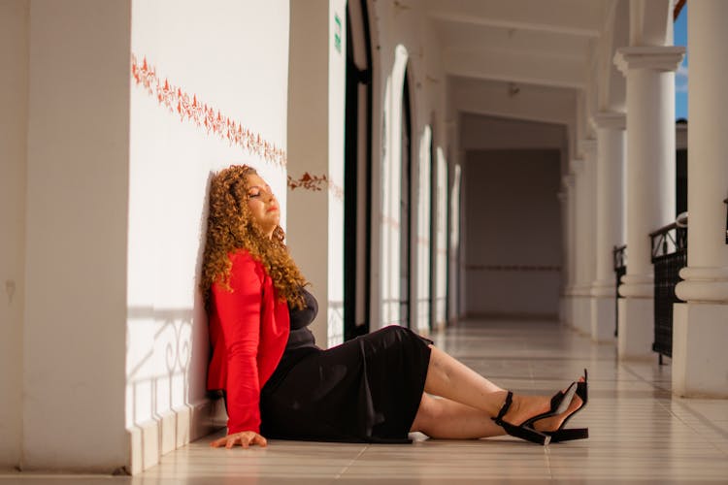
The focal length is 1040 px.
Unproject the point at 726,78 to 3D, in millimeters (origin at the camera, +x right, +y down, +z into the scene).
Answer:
(2101, -954, 6020)

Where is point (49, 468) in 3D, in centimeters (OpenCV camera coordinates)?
(-99, 71, 325)

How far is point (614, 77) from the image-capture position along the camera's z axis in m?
12.7

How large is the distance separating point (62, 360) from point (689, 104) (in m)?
4.33

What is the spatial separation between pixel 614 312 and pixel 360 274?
4275 millimetres

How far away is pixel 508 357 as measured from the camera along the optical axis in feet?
32.2

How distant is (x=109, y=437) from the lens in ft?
10.7

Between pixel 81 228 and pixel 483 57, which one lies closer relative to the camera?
pixel 81 228

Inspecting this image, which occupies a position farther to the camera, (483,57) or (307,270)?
(483,57)

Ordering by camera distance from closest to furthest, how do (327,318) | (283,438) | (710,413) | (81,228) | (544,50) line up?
(81,228) < (283,438) < (710,413) < (327,318) < (544,50)

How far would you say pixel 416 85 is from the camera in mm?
14805

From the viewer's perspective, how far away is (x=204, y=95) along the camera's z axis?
13.7 ft

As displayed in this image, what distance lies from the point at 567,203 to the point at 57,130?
22.2 meters

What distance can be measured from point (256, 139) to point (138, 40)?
1.73m

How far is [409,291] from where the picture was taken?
14969 millimetres

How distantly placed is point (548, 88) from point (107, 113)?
19.0 meters

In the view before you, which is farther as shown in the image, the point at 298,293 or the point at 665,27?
the point at 665,27

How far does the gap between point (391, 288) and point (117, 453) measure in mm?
8135

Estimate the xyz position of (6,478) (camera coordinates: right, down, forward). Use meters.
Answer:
(-1.09, 0.72, 3.17)

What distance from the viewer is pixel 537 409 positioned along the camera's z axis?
399cm

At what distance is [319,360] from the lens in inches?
160

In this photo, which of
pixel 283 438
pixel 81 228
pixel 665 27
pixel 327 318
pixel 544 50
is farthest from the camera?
pixel 544 50

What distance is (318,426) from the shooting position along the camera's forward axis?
406 cm
